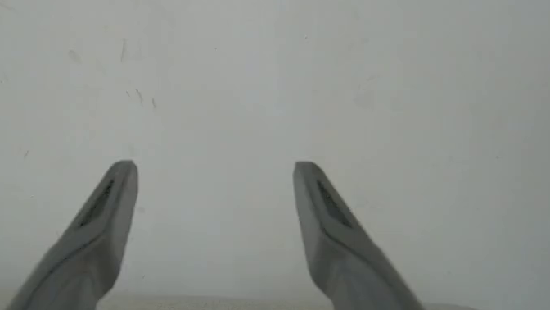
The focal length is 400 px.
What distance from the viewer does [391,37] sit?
1.574 feet

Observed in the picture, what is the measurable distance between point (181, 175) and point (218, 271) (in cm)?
15.4

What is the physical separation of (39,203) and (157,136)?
203 millimetres

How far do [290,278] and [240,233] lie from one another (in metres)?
0.099

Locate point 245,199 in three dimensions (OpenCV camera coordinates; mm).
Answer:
(-41, 60, 544)

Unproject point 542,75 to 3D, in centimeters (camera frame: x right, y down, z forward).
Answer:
(31.1, -9.3, 50.4)

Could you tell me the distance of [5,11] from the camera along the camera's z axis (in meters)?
0.436

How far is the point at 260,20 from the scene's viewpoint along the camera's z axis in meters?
0.464

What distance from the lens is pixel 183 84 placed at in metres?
0.484

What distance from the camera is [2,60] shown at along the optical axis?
1.495ft

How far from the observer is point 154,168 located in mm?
520

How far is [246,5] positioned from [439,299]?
0.480m

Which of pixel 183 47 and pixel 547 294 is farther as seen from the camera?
pixel 547 294

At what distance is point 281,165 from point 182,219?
6.14 inches

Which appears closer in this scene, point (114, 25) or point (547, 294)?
point (114, 25)

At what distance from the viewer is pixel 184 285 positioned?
0.586 metres

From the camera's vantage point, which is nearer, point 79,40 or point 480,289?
point 79,40

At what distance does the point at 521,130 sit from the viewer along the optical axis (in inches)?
20.72

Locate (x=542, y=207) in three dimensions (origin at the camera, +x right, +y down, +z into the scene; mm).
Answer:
(339, 65, 563)

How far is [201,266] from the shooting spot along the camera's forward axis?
576 millimetres

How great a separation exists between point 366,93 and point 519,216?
26.3cm
